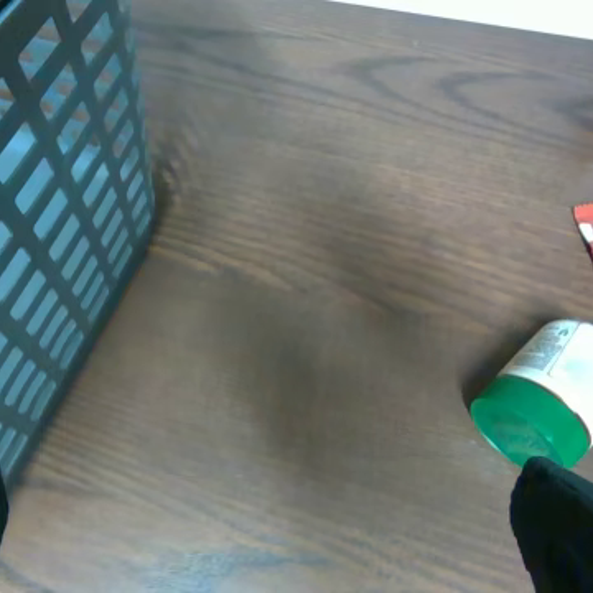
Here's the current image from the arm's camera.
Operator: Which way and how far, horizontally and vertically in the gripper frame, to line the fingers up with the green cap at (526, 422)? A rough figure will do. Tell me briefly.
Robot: Shift 16 cm right and 13 cm down.
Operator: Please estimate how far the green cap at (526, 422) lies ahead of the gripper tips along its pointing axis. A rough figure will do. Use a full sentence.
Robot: Along where the gripper points, the separation between its tips and the green cap at (526, 422) is 18 cm.
